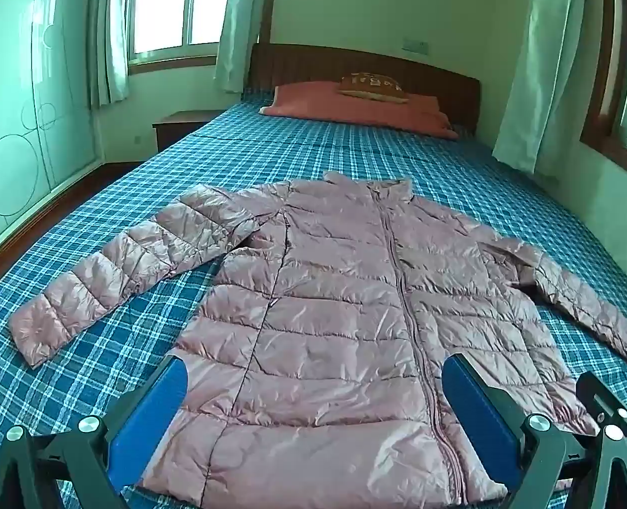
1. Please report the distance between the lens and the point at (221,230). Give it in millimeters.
About 469 millimeters.
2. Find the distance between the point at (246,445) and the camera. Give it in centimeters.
About 22.1 centimeters.
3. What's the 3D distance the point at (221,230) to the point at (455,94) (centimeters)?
About 206.8 centimeters.
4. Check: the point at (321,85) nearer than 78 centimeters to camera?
No.
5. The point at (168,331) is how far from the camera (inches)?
About 13.4 inches.
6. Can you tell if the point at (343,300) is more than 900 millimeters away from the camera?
No.
